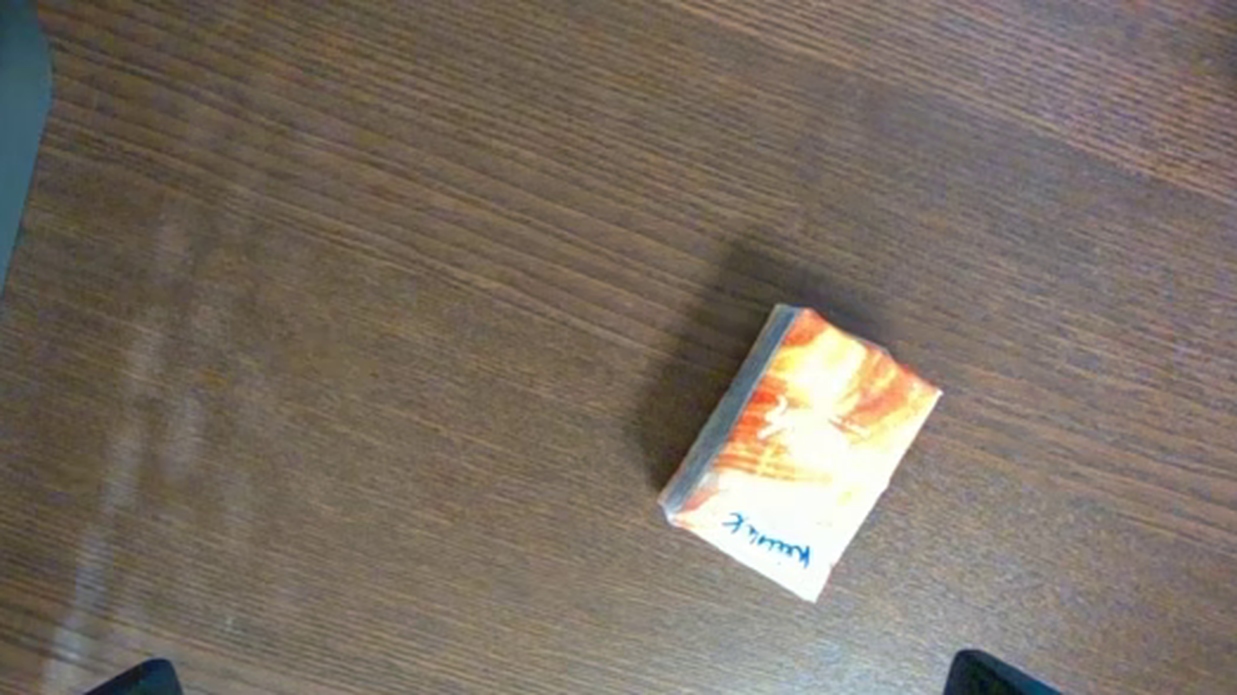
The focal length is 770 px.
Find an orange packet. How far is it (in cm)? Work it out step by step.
Position in the image: (774, 488)
Endpoints: (733, 557), (864, 340)
Span in pixels = sqrt((864 - 733)^2 + (557 - 340)^2) = 253 px
Real span ≈ 7.3 cm
Depth = focal length * real span / span in pixels = 770 * 7.3 / 253 = 22.2 cm
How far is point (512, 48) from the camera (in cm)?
24.1
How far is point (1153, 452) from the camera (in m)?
0.25
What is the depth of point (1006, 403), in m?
0.25
